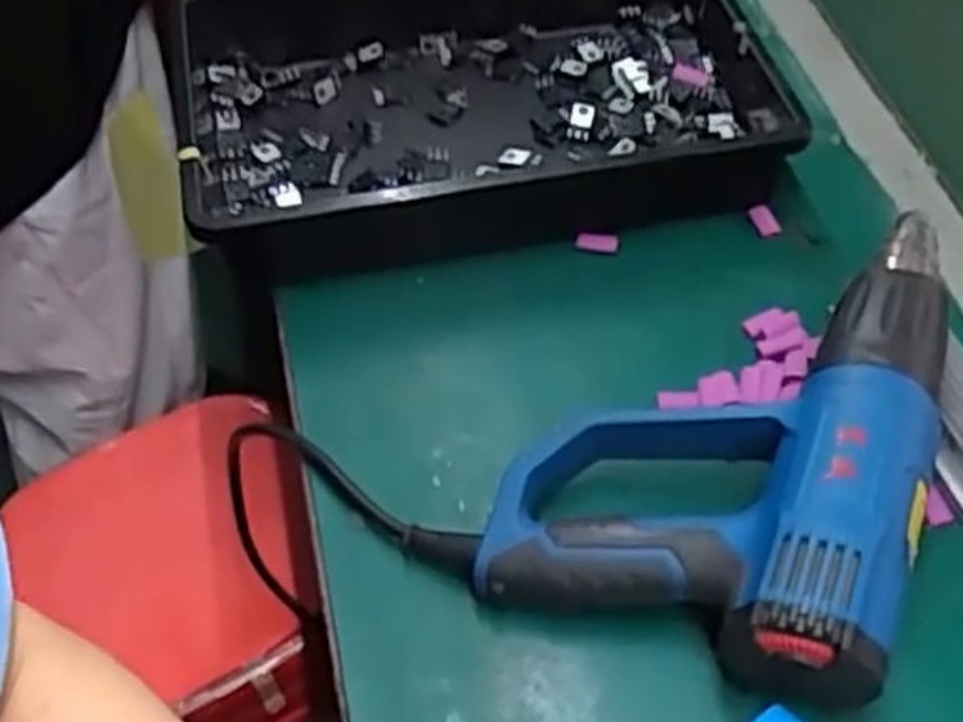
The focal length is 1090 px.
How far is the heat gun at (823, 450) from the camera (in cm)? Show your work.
Edge pixels: (871, 261), (871, 702)
Real size ≈ 22.5 cm
Size in the image = 702 - 261 = 441 px
Depth = focal length · real size / size in the image = 1090 · 22.5 / 441 = 55.6 cm
